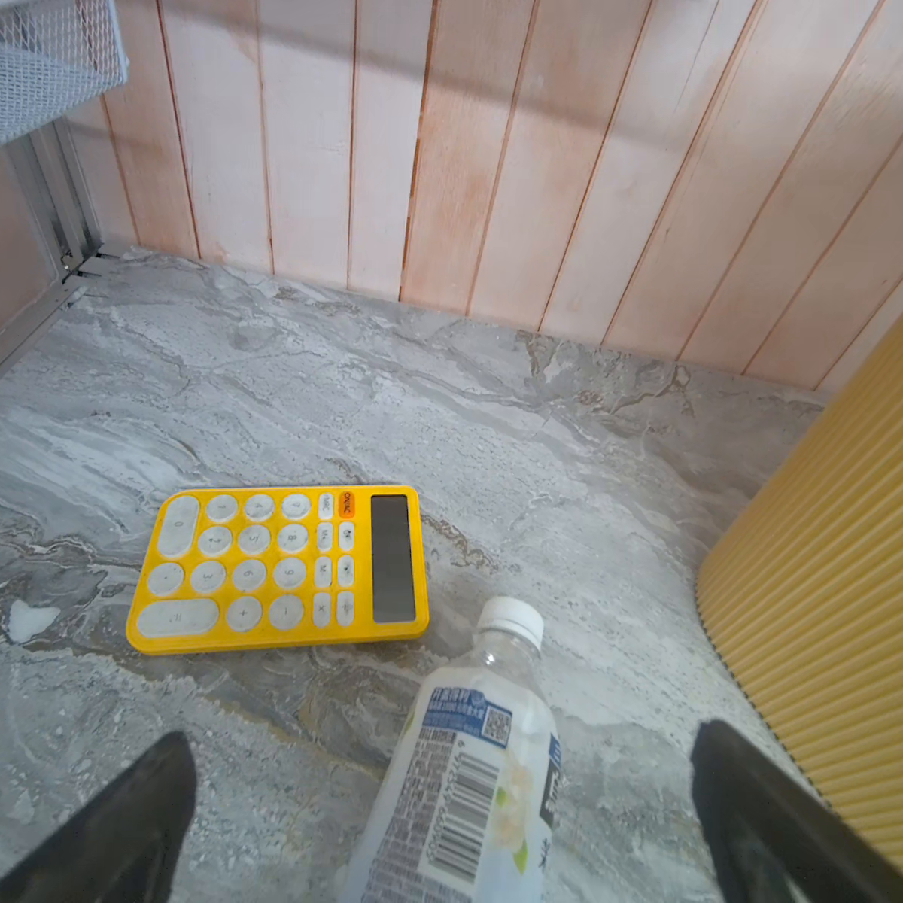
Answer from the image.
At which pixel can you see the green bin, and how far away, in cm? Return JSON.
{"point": null, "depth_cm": null}

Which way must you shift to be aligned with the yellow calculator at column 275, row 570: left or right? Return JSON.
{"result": "left"}

